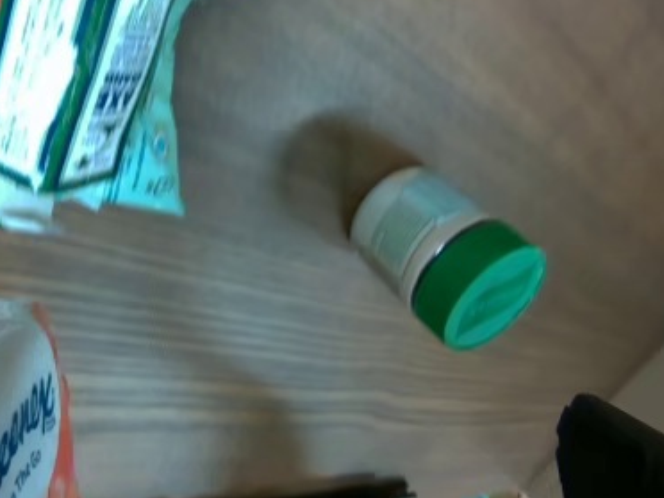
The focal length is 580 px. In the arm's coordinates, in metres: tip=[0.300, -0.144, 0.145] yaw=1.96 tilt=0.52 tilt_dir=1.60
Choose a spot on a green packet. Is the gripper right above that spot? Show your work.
Green packet: at (100, 152)
Where the gripper would land: (97, 161)
Offset right in the picture ≈ 0.002 m
Offset up in the picture ≈ 0.001 m
Picture right, in the arm's axes = (cos(yaw), sin(yaw)) = (cos(1.96), sin(1.96)) = (-0.379, 0.925)
Picture up, in the arm's axes = (-sin(yaw), cos(yaw)) = (-0.925, -0.379)
Move = offset right × picture right + offset up × picture up = 0.002 × (-0.379, 0.925) + 0.001 × (-0.925, -0.379) = (-0.002, 0.001) m
Goal = tip + move = (0.300, -0.144) + (-0.002, 0.001) = (0.298, -0.143) m
Distance to move = √((-0.002)² + 0.001²) = 0.002 m
Lined up (within 0.02 m)? 0.002 < 0.02, so yes
